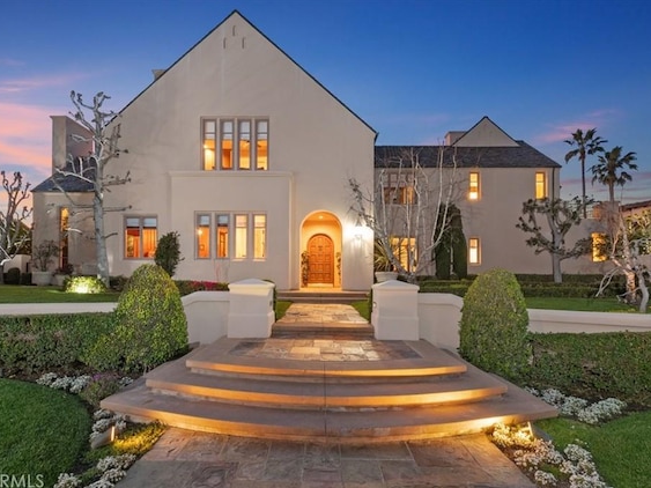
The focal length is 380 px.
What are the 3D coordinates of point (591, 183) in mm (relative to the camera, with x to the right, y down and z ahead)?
(25167, -5747, 35962)

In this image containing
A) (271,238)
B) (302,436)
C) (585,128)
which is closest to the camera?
(302,436)

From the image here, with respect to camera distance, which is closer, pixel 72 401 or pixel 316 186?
pixel 72 401

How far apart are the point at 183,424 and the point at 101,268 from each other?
12.0m

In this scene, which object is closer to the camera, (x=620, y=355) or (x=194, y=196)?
(x=620, y=355)

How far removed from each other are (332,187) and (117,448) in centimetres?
1302

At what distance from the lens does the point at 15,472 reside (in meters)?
3.75

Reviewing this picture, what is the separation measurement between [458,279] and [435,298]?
9127 millimetres

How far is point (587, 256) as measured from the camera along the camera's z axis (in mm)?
20661

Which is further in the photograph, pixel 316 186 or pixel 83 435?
pixel 316 186

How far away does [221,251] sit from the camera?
15707mm

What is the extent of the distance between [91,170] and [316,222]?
11585 millimetres

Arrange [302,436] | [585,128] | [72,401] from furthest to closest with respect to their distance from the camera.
[585,128], [72,401], [302,436]

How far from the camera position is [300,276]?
1638 cm

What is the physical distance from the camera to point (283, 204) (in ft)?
50.8

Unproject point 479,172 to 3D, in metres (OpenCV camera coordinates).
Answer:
(8.21, -3.80, 20.24)

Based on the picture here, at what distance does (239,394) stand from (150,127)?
14.8 meters

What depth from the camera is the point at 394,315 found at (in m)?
8.11

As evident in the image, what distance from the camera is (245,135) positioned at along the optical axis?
16355 mm

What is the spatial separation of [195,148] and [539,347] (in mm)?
14546

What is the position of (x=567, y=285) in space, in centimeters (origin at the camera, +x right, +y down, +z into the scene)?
(969, 165, 1523)

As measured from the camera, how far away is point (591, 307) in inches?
403

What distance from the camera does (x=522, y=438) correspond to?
448cm
